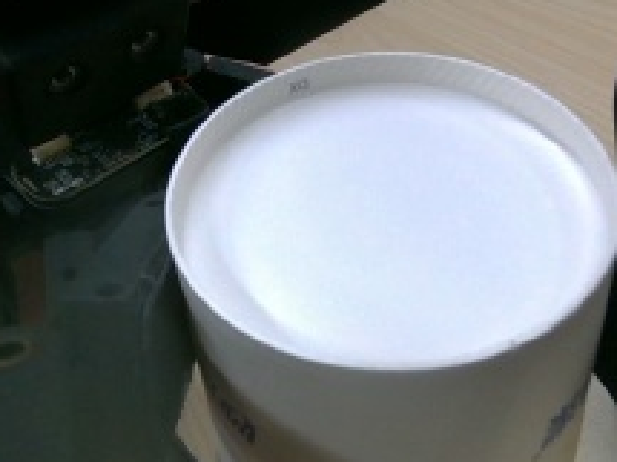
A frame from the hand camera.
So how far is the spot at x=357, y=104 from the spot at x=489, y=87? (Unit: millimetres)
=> 18mm.
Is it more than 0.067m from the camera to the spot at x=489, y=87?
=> Yes.
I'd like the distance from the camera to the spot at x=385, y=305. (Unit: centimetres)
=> 6.9cm.
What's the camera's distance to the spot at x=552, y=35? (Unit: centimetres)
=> 37.5cm.
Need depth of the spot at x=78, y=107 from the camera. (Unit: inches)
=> 5.4in.
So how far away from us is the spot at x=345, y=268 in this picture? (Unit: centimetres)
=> 7.2cm.
